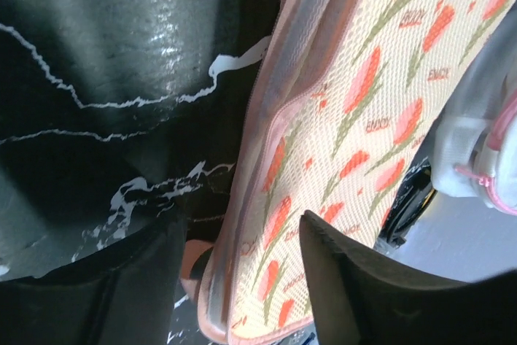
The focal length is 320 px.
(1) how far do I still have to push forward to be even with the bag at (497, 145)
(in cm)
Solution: 8.6 centimeters
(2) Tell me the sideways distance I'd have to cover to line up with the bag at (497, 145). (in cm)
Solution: right 19.1 centimeters
